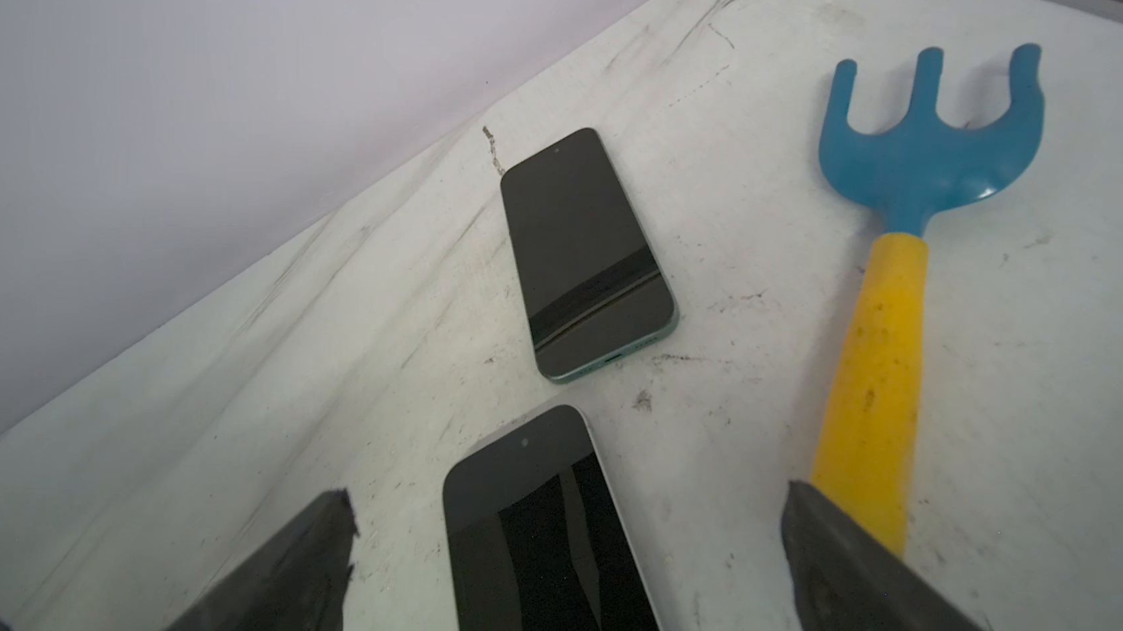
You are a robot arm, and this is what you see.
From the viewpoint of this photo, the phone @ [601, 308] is 21.7 cm away.
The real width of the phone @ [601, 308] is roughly 7.1 cm.
